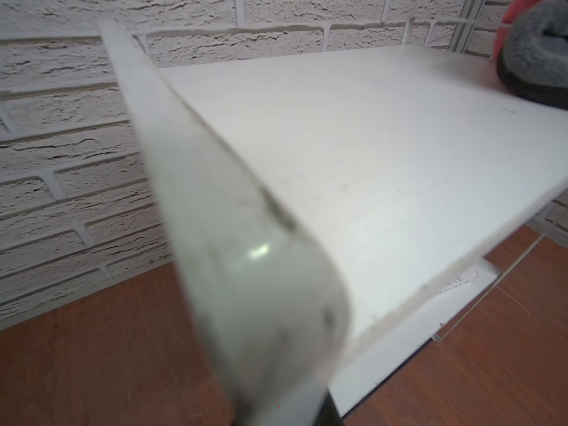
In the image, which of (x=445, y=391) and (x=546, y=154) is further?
(x=445, y=391)

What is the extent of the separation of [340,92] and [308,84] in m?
0.019

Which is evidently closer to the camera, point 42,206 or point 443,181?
point 443,181

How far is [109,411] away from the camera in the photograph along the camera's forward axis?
0.309m

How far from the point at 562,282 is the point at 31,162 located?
92.9 cm

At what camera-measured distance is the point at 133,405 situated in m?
0.313

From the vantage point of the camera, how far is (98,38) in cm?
29.0

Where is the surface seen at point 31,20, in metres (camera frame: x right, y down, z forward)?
(-0.265, -0.190, 0.259)

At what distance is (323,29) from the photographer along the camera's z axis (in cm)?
42.2

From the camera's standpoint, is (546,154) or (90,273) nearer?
(546,154)

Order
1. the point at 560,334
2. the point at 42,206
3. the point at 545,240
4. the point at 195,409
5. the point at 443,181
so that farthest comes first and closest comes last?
the point at 545,240 → the point at 560,334 → the point at 42,206 → the point at 195,409 → the point at 443,181

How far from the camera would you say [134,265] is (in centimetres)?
47.5

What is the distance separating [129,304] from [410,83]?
49.0 cm

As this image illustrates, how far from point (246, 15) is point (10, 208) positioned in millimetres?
417

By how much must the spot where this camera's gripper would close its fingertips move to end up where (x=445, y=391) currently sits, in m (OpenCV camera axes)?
(0.229, 0.186, 0.237)

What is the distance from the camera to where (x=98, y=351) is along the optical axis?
361mm

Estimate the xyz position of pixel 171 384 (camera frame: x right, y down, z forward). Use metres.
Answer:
(-0.156, 0.224, 0.331)

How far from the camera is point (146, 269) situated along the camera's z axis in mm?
480

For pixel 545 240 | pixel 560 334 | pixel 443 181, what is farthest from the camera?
pixel 545 240

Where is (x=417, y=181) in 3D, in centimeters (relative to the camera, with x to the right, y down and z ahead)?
(4.1, -0.9, 7.2)

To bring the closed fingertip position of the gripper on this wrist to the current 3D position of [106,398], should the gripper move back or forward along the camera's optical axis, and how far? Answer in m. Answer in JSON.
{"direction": "forward", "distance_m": 0.225}

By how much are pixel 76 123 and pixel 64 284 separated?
27.9 centimetres

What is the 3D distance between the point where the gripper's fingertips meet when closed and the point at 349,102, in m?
0.106

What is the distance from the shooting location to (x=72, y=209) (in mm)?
373

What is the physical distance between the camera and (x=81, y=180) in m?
0.359

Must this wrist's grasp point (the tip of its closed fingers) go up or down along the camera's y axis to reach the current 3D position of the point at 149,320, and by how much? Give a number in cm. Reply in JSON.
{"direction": "down", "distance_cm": 11.5}

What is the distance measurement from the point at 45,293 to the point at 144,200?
227 mm
